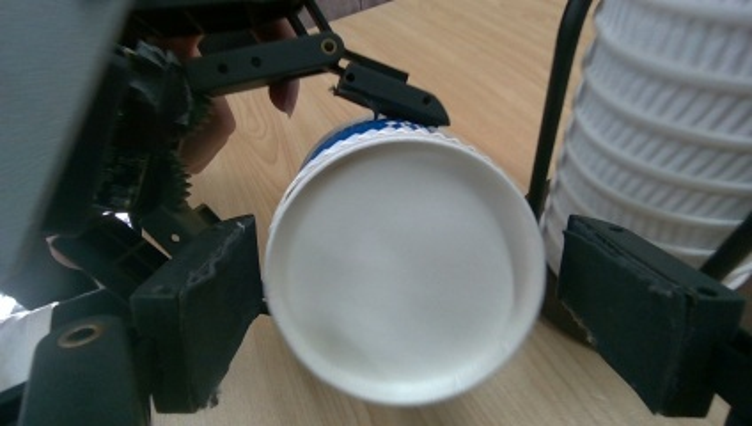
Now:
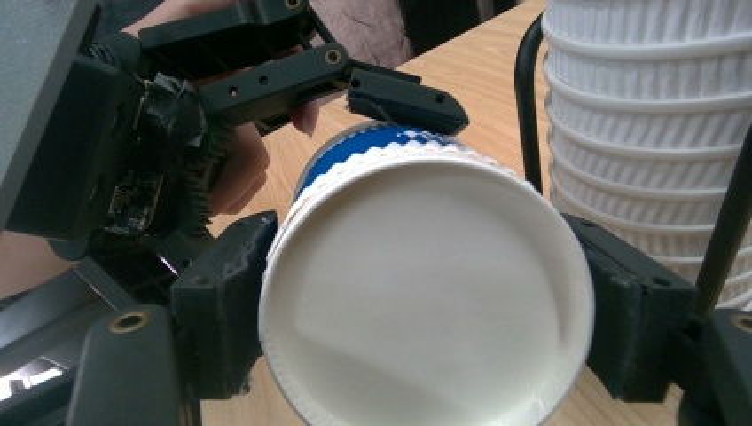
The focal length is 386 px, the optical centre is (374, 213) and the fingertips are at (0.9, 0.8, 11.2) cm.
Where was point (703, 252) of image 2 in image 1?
[714, 245]
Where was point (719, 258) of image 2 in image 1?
[734, 251]
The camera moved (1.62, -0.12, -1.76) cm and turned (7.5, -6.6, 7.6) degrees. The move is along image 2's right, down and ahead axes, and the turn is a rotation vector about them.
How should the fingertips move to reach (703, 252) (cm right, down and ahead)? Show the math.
Match in image 1: (714, 245)
Lens distortion: small
Corrected for the turn = (714, 245) rotated by (-7.5, 6.6, -7.6) degrees = (813, 249)
Disparity in x = 813 - 703 = 110 px
Pixels from centre = 813 - 374 = 439 px
Depth = (focal length * move right - pixels from centre * move ahead) / disparity = (386 * 1.62 - 439 * (-1.76)) / 110 = (625.32 - (-772.64)) / 110 = 1397.96 / 110 = 12.7 cm
Right of the camera = (x - centre x) * depth / focal length = (703 - 374) * 12.7 / 386 = 10.8 cm
Down from the camera = (y - centre y) * depth / focal length = (252 - 213) * 12.7 / 386 = 1.3 cm
From the fingertips = (right, down, depth) - fingertips = (10.8, 1.3, 12.7) - (0.9, 0.8, 11.2) = (9.9, 0.5, 1.5) cm
If I closed now, would that point be between the fingertips? no
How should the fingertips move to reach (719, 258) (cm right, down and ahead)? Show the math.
Match in image 1: (734, 251)
Lens distortion: small
Corrected for the turn = (734, 251) rotated by (-7.5, 6.6, -7.6) degrees = (840, 252)
Disparity in x = 840 - 719 = 121 px
Pixels from centre = 840 - 374 = 466 px
Depth = (focal length * move right - pixels from centre * move ahead) / disparity = (386 * 1.62 - 466 * (-1.76)) / 121 = (625.32 - (-820.16)) / 121 = 1445.48 / 121 = 11.9 cm
Right of the camera = (x - centre x) * depth / focal length = (719 - 374) * 11.9 / 386 = 10.6 cm
Down from the camera = (y - centre y) * depth / focal length = (258 - 213) * 11.9 / 386 = 1.4 cm
From the fingertips = (right, down, depth) - fingertips = (10.6, 1.4, 11.9) - (0.9, 0.8, 11.2) = (9.7, 0.6, 0.7) cm
If I closed now, would that point be between the fingertips? no
